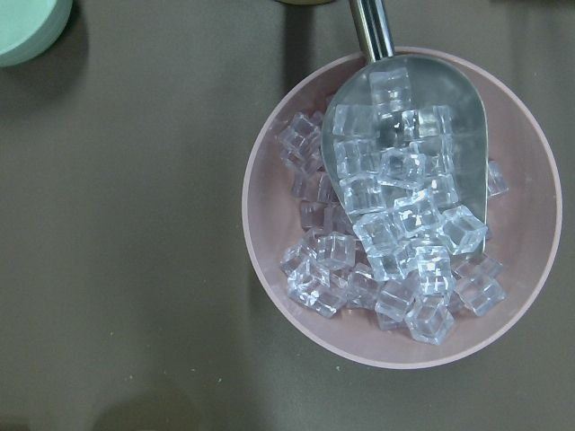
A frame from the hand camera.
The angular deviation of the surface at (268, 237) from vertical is 16 degrees.
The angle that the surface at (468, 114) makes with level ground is 80 degrees.
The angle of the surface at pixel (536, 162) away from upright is 10 degrees.
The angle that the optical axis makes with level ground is 88 degrees.
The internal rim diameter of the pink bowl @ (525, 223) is 7.5 in.
